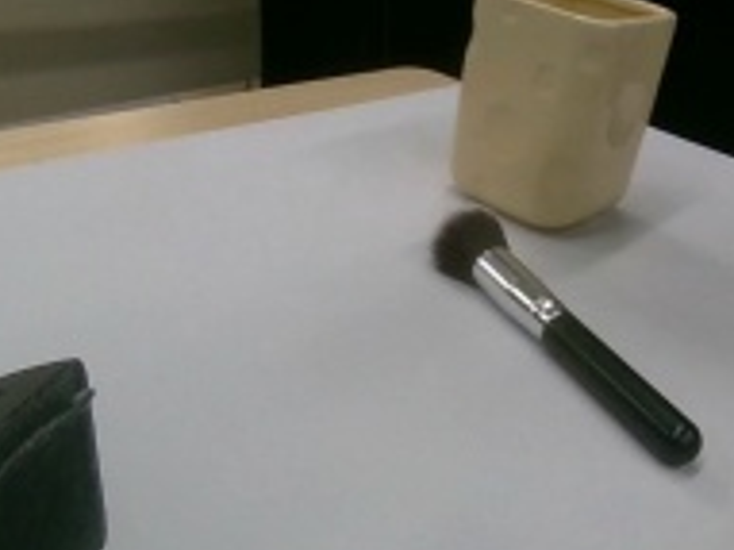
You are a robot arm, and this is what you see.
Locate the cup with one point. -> 559,101
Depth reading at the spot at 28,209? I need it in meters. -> I'd estimate 0.395 m.
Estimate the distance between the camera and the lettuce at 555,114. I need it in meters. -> I don't see any lettuce in this image.
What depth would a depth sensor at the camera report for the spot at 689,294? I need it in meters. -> The spot at 689,294 sits about 0.392 m away.
